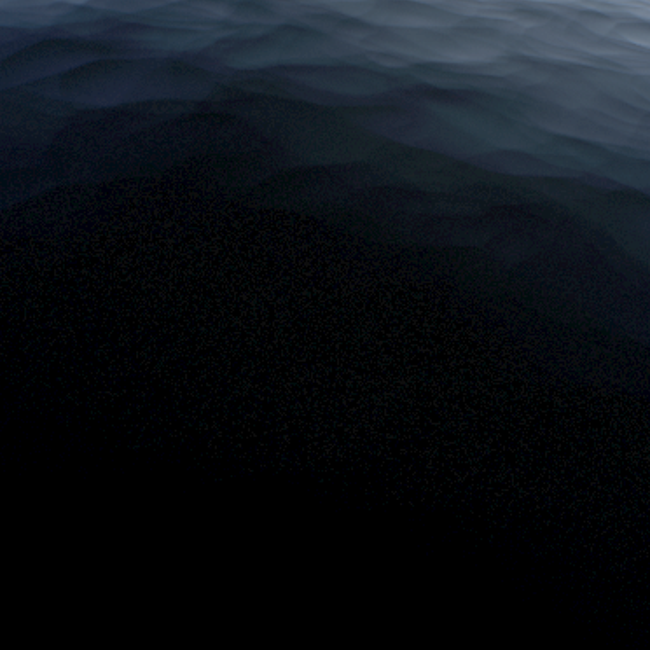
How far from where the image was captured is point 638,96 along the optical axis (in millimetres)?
24031

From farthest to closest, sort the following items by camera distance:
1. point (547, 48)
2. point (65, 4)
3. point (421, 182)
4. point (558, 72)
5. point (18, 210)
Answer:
point (547, 48), point (558, 72), point (65, 4), point (421, 182), point (18, 210)

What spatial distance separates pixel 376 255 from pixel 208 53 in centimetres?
1212

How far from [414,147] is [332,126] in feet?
9.32

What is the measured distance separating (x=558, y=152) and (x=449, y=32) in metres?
10.7

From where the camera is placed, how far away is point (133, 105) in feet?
58.1

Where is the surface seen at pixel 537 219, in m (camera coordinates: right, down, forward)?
(6.37, -3.22, 16.50)

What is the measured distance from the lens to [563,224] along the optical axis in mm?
16492

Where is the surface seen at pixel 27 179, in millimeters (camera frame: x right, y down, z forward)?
(-7662, -3809, 14553)

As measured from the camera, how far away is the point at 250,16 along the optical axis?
78.7ft

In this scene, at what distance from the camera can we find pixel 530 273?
48.4 ft

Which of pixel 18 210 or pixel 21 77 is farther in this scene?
pixel 21 77

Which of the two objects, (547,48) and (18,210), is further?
(547,48)

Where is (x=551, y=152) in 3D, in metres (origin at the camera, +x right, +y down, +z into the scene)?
(8.01, -6.14, 19.39)

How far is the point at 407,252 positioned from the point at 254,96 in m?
8.79

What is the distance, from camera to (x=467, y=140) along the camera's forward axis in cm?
1919

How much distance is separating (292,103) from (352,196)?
5471 millimetres

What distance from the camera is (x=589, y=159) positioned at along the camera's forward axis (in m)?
19.4

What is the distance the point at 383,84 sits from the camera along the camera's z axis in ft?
69.8

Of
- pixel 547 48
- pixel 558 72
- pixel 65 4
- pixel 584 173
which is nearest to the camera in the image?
pixel 584 173

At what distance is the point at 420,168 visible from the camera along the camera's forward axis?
1755 cm

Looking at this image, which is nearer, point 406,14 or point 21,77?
point 21,77

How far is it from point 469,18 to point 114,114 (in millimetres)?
19808
